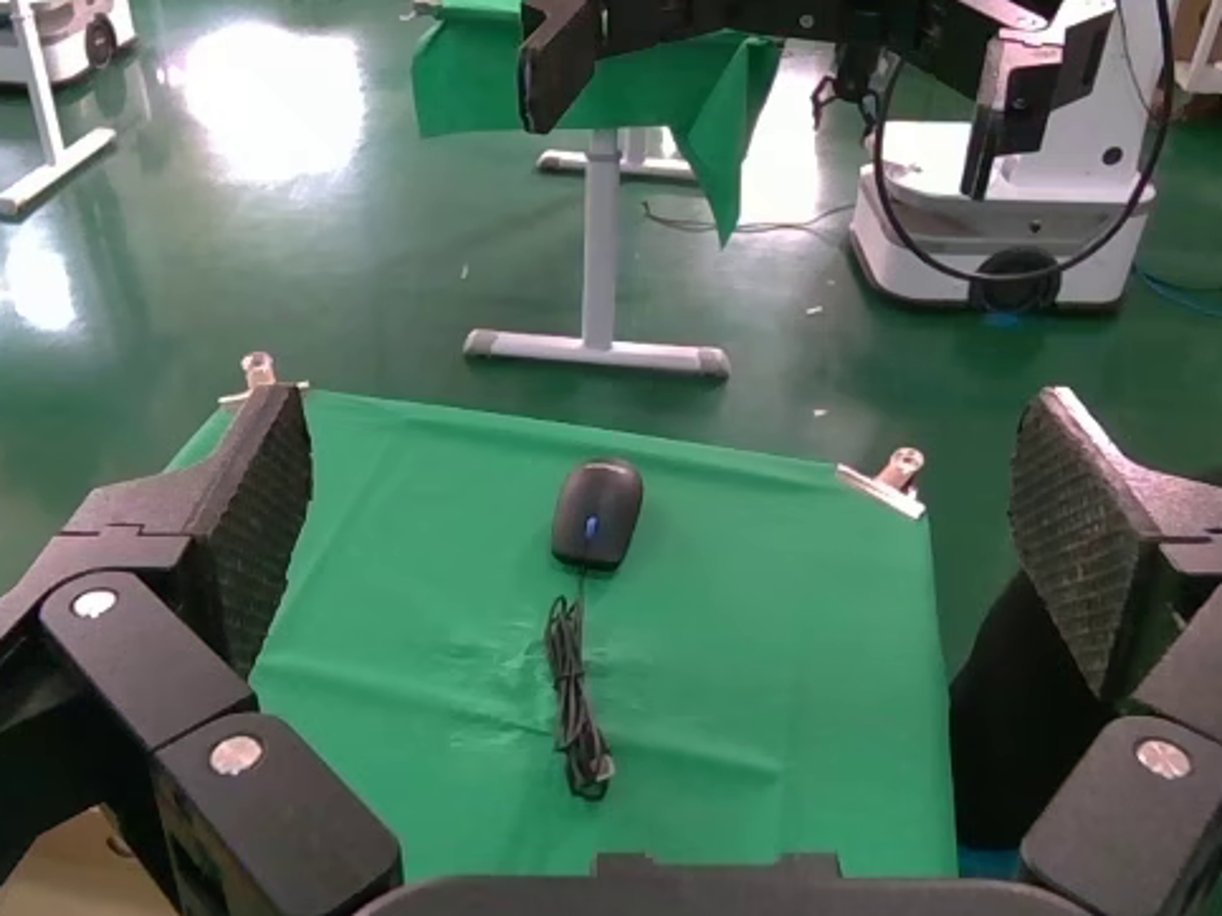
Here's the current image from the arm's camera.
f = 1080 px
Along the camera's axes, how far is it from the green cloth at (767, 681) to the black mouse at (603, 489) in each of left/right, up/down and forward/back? left by 4.2 inches / up by 4.5 inches / forward by 3.9 inches
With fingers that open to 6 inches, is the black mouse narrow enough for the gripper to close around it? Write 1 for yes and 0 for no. 1
